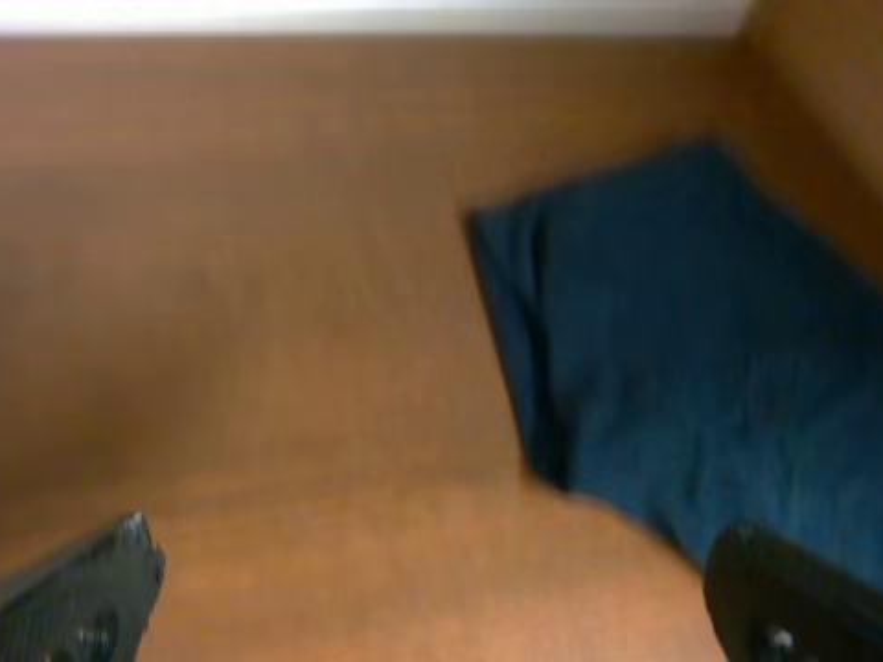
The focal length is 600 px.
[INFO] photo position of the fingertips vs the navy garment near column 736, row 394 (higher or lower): lower
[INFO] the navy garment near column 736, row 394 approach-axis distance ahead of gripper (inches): 10
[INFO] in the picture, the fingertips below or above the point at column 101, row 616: above
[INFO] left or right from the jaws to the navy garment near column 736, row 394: right
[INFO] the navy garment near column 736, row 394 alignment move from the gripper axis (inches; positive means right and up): [8, -5]
